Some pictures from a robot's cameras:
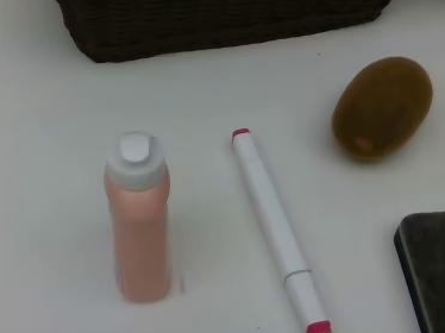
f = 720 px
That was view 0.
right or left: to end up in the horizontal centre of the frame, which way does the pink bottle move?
Right
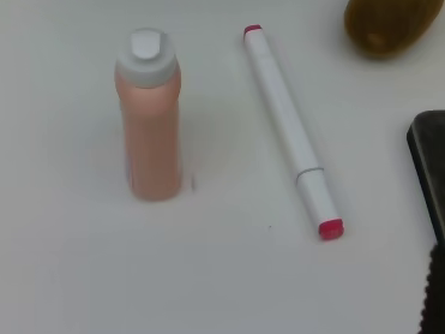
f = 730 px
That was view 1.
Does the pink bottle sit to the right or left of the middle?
Left
